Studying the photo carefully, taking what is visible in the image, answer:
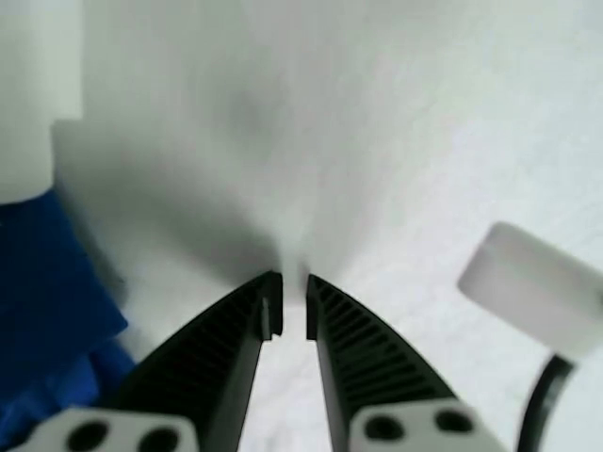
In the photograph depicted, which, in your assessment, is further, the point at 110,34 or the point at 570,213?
the point at 570,213

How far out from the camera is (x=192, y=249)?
0.422 feet

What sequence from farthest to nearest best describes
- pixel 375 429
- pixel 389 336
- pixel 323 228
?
pixel 323 228 → pixel 389 336 → pixel 375 429

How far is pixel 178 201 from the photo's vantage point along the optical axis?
0.404 ft

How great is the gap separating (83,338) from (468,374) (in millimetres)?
130

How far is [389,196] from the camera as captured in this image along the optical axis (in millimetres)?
129

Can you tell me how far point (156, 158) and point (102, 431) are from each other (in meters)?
0.071

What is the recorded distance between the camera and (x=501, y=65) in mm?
119

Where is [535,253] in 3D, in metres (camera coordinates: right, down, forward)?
(0.074, 0.009, 0.135)

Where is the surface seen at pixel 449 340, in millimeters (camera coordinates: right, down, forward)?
(53, 41, 152)

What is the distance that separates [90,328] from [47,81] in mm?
66

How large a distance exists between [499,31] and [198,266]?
10.9cm

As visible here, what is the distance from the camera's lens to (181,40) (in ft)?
0.357

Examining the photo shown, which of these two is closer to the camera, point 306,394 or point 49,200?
point 49,200

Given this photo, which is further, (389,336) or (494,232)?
(494,232)

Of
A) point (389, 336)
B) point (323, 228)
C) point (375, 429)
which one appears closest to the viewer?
point (375, 429)

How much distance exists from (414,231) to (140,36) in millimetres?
94

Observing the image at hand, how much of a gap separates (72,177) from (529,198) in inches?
5.31

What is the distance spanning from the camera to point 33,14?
0.341ft

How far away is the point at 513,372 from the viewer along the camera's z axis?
15.9 centimetres

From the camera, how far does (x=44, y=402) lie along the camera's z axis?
11.8 cm

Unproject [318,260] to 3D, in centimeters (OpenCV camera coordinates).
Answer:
(0.5, 1.1, 13.4)

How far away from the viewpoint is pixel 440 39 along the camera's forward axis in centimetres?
11.5
